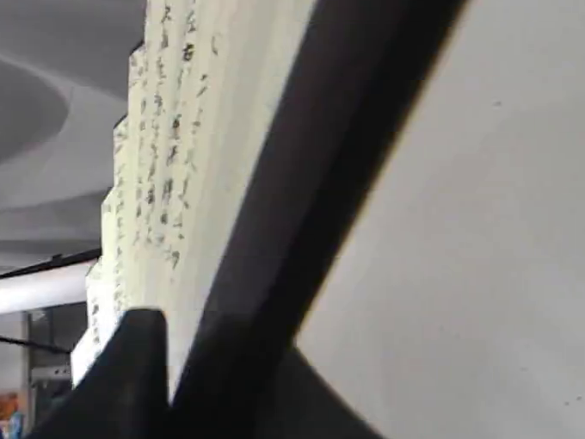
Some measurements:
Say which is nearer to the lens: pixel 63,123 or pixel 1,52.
pixel 1,52
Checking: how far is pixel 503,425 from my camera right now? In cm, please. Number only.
37.3
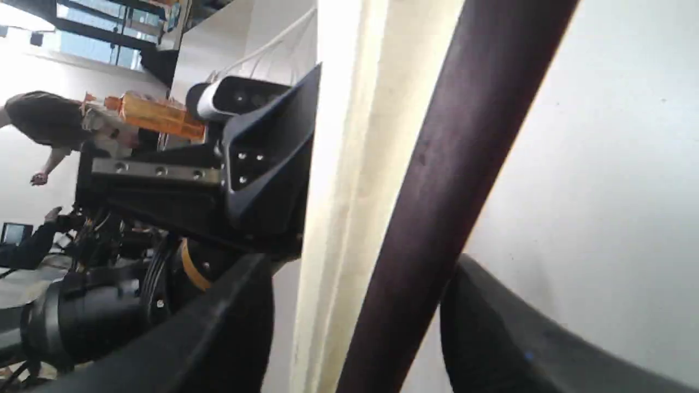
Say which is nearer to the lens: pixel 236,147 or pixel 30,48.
pixel 236,147
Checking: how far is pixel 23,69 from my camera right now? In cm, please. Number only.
317.5
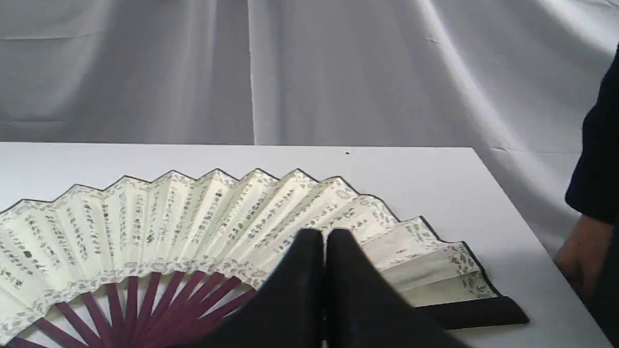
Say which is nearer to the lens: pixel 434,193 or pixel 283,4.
pixel 434,193
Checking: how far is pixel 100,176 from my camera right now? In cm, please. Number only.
61.8
